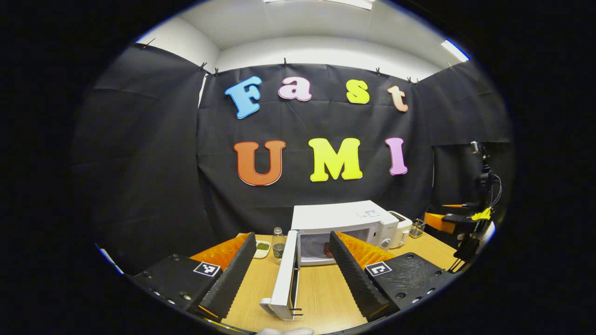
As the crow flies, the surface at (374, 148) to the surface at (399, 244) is 68.2 cm.
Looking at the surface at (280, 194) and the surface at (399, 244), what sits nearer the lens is the surface at (399, 244).
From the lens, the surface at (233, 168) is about 79.6 cm away.
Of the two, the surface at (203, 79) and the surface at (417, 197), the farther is the surface at (417, 197).
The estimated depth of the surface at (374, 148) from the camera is 87.3 cm.
